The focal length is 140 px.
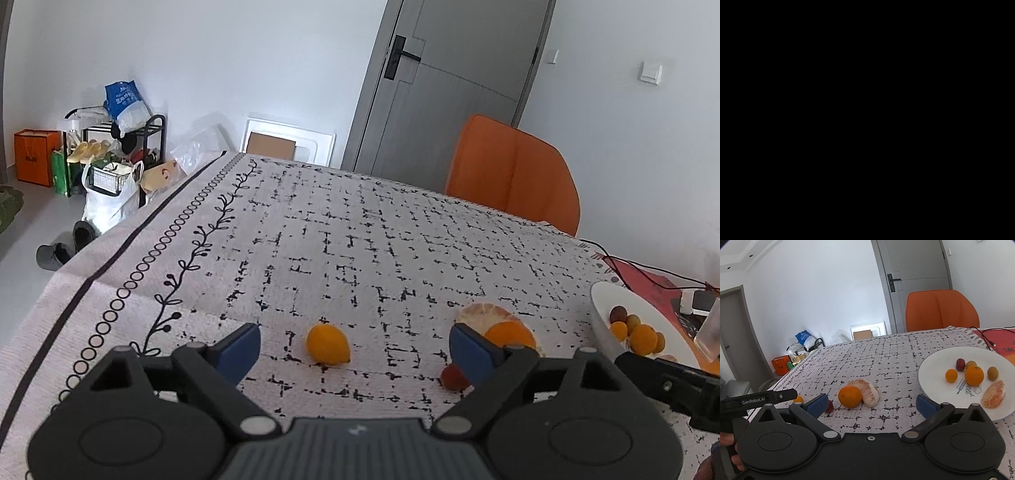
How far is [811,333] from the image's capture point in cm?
192.9

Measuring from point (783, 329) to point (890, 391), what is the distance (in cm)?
237.0

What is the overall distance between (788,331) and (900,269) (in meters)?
1.934

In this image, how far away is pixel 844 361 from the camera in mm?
426

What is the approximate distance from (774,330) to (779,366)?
0.659 metres

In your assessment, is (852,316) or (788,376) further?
(852,316)

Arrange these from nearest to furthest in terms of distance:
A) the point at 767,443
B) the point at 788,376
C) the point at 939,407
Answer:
the point at 767,443 → the point at 939,407 → the point at 788,376

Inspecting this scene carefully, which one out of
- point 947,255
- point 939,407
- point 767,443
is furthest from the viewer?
point 947,255

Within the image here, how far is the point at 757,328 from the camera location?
1966 mm

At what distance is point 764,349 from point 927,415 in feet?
9.911

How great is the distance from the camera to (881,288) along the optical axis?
1.497 meters

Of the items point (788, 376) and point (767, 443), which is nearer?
point (767, 443)

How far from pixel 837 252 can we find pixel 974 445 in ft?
6.501

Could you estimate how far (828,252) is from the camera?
131.6 cm

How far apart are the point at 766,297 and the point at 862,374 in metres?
2.542

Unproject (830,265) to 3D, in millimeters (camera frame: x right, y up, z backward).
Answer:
(-532, 1251, -1413)

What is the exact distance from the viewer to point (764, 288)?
1.602 meters

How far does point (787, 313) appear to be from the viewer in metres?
1.810

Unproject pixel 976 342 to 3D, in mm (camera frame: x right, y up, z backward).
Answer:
(322, 60, -330)

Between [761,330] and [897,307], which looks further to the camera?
[761,330]

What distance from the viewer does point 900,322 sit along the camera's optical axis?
1.662 meters

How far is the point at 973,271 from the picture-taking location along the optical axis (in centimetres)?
75.4

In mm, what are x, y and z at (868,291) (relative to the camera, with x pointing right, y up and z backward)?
(-37, 874, -1538)
